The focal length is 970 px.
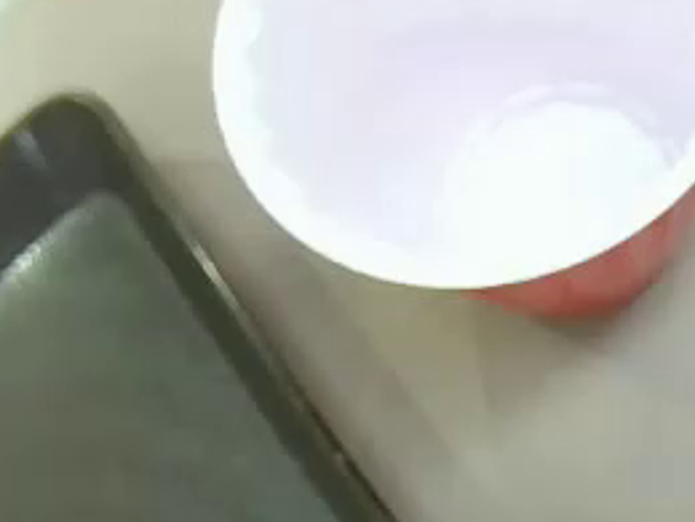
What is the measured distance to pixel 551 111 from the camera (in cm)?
25.1

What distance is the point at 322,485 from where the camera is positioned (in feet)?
0.788

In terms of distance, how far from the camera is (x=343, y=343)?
26.1cm

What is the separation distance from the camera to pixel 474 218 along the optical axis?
246mm

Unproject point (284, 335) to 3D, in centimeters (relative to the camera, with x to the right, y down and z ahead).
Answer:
(-1.8, 2.0, 26.5)

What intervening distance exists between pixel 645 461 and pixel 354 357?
0.082m

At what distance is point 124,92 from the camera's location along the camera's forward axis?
0.977 feet

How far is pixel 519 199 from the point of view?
24.5 centimetres

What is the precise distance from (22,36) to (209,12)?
2.74 inches

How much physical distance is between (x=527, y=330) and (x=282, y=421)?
0.068 meters

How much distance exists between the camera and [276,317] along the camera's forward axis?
0.267 metres

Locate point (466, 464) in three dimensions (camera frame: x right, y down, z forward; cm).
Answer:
(3.0, 5.3, 24.6)

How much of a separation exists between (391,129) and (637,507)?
4.46 inches

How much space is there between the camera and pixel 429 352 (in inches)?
10.06

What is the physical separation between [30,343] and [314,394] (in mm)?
91

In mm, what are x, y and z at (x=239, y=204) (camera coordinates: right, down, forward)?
(-31, -16, 279)

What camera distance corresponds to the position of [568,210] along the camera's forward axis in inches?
9.52

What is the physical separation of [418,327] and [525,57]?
0.076m
